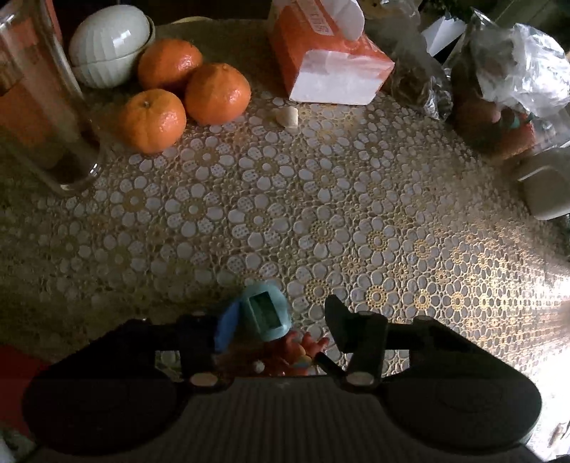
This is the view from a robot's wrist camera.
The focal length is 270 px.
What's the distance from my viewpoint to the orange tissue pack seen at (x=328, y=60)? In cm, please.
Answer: 18.2
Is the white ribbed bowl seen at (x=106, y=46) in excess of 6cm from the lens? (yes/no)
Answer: Yes
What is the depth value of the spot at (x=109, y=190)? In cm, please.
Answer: 17.6
